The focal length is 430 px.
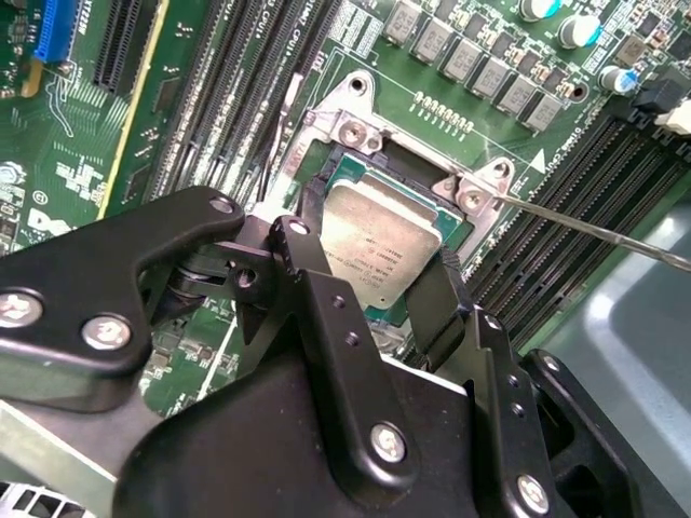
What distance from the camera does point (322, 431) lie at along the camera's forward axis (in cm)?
6.7

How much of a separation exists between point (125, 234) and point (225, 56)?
73 millimetres

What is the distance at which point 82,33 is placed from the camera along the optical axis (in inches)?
5.05

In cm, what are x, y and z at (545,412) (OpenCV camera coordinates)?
(5.1, 4.0, 10.7)

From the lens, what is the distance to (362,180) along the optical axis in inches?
5.50

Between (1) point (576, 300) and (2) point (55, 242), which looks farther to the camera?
(1) point (576, 300)

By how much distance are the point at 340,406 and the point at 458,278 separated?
0.277 feet

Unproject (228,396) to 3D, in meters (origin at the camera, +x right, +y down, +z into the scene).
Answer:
(-0.018, 0.022, 0.066)

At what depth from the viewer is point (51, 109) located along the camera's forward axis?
5.45 inches

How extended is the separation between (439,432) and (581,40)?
0.373 feet

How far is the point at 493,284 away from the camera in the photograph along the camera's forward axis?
0.542ft

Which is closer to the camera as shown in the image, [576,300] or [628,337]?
[628,337]

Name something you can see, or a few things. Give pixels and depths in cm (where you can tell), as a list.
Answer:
- thin wire locking lever [583, 226]
- cpu [381, 229]: 14.4 cm

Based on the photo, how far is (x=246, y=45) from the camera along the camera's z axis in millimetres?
128

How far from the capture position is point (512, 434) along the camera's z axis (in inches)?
3.16

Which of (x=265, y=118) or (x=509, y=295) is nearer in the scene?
(x=265, y=118)

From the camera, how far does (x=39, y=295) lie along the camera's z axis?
2.48 inches

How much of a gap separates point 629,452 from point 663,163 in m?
0.10
